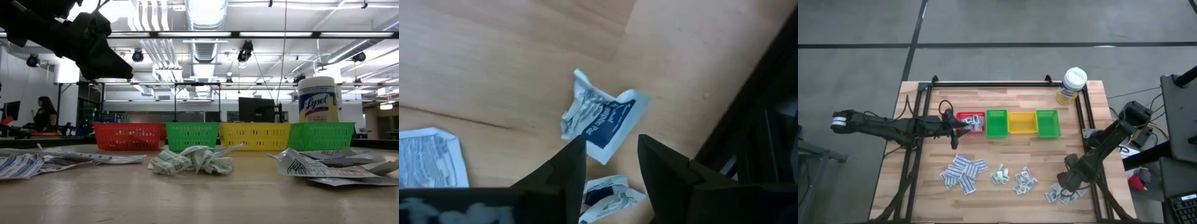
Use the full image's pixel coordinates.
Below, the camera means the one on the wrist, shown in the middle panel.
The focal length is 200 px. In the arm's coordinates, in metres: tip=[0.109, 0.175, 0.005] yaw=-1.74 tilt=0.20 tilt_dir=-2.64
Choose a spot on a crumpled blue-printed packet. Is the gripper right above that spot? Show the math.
Crumpled blue-printed packet: pixel (601, 121)
Going straight down, the gripper lands at: (613, 132)
Error right in the image ≈ -0.007 m
Error up in the image ≈ 0.008 m
Image right, in the arm's axes = (cos(yaw), sin(yaw)) = (cos(-1.74), sin(-1.74)) = (-0.168, -0.986)
Image up, in the arm's axes = (-sin(yaw), cos(yaw)) = (0.986, -0.168)
Move = error right · image right + error up · image up = -0.007 · (-0.168, -0.986) + 0.008 · (0.986, -0.168) = (0.009, 0.006) m
Target = tip + move = (0.109, 0.175) + (0.009, 0.006) = (0.118, 0.181) m
Length of the move = √(0.009² + 0.006²) = 0.011 m
Lined up (within 0.02 m)? 0.011 < 0.02, so yes
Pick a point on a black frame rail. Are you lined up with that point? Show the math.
Black frame rail: pixel (748, 118)
Going straight down, the gripper lands at: (613, 132)
Error right in the image ≈ 0.078 m
Error up in the image ≈ 0.008 m
Image right, in the arm's axes = (cos(yaw), sin(yaw)) = (cos(-1.74), sin(-1.74)) = (-0.168, -0.986)
Image up, in the arm's axes = (-sin(yaw), cos(yaw)) = (0.986, -0.168)
Move = error right · image right + error up · image up = 0.078 · (-0.168, -0.986) + 0.008 · (0.986, -0.168) = (-0.005, -0.078) m
Target = tip + move = (0.109, 0.175) + (-0.005, -0.078) = (0.104, 0.097) m
Length of the move = √((-0.005)² + (-0.078)²) = 0.078 m
Lined up (within 0.02 m)? 0.078 ≥ 0.02, so no
